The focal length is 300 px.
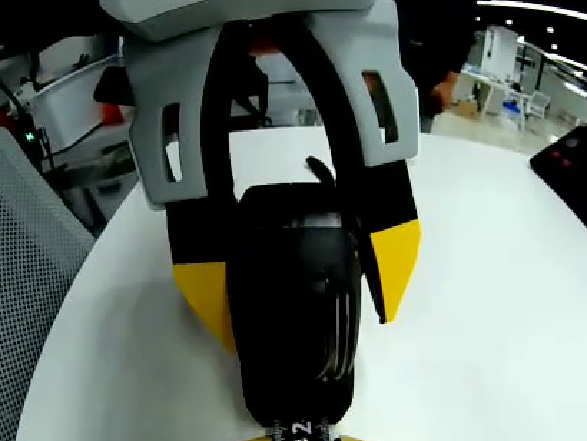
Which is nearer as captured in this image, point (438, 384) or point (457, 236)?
point (438, 384)

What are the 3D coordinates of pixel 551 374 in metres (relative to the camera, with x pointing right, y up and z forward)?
(0.166, -0.086, 0.122)

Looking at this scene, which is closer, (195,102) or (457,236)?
(195,102)

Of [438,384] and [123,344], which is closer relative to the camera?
[438,384]

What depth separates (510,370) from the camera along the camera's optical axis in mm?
130

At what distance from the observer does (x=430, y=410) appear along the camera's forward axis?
0.12m

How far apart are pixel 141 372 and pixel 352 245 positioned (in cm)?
13.9

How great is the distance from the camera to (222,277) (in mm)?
111

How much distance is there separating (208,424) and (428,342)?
130mm

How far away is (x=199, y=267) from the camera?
0.11m

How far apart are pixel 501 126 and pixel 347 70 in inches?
158.04

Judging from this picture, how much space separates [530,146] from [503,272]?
11.583ft

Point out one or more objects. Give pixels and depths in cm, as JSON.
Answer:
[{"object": "short blade", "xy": [299, 435], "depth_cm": 9.9}]

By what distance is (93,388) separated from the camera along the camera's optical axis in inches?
5.14

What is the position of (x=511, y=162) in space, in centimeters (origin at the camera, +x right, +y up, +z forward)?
(34.7, 11.6, 39.7)

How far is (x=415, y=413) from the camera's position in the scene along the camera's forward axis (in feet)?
0.39

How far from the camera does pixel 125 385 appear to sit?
0.439ft

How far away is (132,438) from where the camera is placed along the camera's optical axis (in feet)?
0.35
